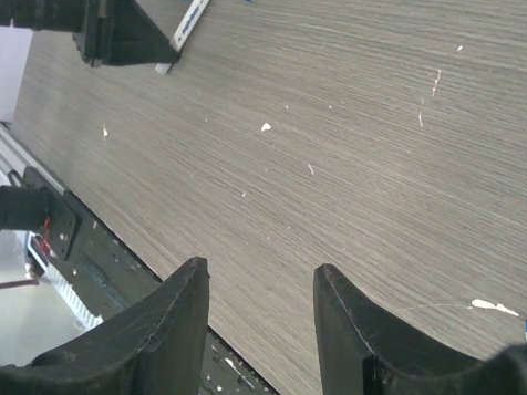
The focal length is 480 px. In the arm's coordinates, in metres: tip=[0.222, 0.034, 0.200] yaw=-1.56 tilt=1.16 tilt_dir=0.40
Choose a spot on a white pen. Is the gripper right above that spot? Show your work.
White pen: at (200, 0)
Going straight down, the gripper lands at: (467, 277)
Error right in the image ≈ -0.244 m
Error up in the image ≈ 0.281 m
Image right, in the arm's axes = (cos(yaw), sin(yaw)) = (cos(-1.56), sin(-1.56)) = (0.011, -1.000)
Image up, in the arm's axes = (-sin(yaw), cos(yaw)) = (1.000, 0.011)
Move = error right × image right + error up × image up = -0.244 × (0.011, -1.000) + 0.281 × (1.000, 0.011) = (0.278, 0.247) m
Target = tip + move = (0.222, 0.034) + (0.278, 0.247) = (0.500, 0.281) m
Distance to move = √(0.278² + 0.247²) = 0.372 m
Lined up (within 0.02 m)? 0.372 ≥ 0.02, so no
